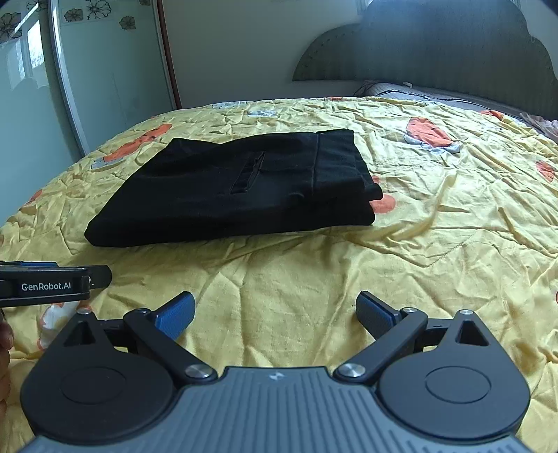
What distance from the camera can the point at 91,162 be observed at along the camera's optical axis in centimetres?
43.3

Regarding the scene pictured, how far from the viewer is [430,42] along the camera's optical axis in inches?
35.93

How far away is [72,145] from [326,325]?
3.747 ft

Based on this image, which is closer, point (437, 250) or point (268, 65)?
point (437, 250)

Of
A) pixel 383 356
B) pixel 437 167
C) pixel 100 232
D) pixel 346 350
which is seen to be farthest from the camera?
pixel 437 167

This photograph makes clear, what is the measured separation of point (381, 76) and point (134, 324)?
4.860 feet

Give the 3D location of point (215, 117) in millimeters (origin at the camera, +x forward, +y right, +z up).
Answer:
(580, -149, 284)

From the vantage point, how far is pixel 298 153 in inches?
10.66

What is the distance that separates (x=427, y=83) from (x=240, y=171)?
4.565 feet

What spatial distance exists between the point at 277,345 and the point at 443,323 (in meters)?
0.090

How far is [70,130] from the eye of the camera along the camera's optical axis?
748mm

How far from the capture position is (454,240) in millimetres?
187

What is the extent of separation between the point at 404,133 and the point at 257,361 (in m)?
0.398

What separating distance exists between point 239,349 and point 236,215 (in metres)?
0.102

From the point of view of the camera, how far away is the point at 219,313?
0.161 m

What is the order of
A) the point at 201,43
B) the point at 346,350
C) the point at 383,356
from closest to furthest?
1. the point at 383,356
2. the point at 346,350
3. the point at 201,43

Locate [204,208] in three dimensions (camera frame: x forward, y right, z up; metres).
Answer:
(0.206, -0.058, 0.021)

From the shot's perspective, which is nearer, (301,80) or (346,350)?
(346,350)

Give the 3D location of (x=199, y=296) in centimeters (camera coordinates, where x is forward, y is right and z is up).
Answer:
(17.3, -5.3, -4.3)

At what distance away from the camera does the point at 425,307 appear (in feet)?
0.479

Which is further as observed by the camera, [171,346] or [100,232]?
[100,232]

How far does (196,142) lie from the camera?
34.7 centimetres

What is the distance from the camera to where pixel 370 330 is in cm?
11.5
